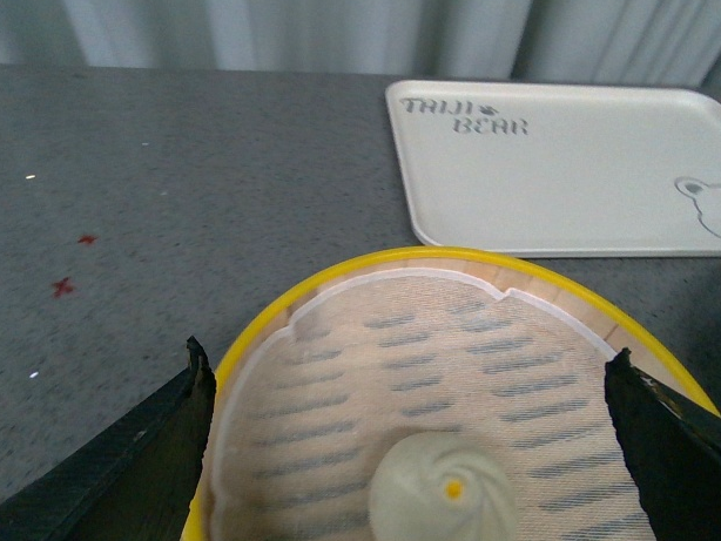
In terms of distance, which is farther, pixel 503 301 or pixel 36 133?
pixel 36 133

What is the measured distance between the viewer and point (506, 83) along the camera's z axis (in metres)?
0.547

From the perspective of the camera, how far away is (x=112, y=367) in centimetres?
26.7

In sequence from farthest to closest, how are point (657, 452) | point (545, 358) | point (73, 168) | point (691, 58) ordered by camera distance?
point (691, 58) > point (73, 168) > point (545, 358) > point (657, 452)

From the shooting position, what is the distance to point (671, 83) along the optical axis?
1.940 feet

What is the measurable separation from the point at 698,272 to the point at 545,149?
183 mm

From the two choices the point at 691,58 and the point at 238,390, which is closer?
the point at 238,390

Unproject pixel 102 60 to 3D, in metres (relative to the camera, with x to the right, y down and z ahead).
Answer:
(-0.296, -0.241, 0.539)

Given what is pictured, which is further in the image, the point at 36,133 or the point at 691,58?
the point at 691,58

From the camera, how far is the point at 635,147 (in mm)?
479

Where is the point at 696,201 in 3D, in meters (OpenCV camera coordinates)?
(0.302, -0.062, 0.415)

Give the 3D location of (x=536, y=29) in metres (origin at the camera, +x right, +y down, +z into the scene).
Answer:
(0.209, -0.286, 0.556)

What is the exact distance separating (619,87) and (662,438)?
602 millimetres

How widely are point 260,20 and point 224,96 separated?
0.311 ft

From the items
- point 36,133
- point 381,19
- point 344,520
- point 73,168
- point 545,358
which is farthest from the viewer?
point 381,19

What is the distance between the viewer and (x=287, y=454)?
0.209 m

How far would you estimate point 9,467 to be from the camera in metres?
0.225

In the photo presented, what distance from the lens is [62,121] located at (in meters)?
0.458

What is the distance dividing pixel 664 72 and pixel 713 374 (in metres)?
0.459

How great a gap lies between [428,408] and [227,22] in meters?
0.480

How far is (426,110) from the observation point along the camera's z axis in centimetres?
50.7

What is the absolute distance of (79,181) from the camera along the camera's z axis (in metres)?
0.391

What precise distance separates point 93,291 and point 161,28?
1.195ft
